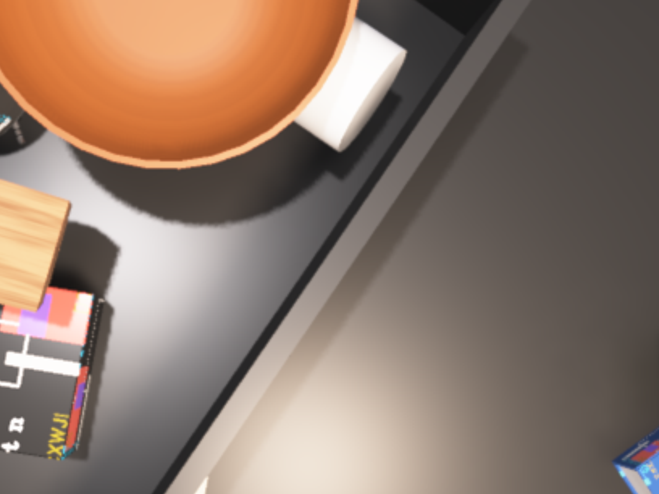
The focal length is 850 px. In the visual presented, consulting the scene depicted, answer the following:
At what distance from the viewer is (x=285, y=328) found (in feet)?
1.21

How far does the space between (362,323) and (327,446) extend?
0.07 metres

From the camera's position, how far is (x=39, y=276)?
1.226 ft

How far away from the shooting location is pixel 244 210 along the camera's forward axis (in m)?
0.49

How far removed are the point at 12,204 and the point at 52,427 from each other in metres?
0.12

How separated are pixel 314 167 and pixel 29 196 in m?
0.18

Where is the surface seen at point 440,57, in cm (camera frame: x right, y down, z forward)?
(6.5, -11.1, 51.3)

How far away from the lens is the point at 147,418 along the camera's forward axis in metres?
0.47

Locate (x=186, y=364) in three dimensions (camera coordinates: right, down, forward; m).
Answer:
(-0.080, 0.066, 0.475)

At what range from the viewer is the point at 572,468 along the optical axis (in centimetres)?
50.3

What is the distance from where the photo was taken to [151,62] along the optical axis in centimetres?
41.2

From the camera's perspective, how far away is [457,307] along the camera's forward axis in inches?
19.84

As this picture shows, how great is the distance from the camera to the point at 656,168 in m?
0.53

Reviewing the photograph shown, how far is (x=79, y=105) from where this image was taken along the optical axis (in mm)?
390

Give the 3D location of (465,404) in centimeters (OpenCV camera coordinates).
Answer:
(8.0, 9.2, 49.9)
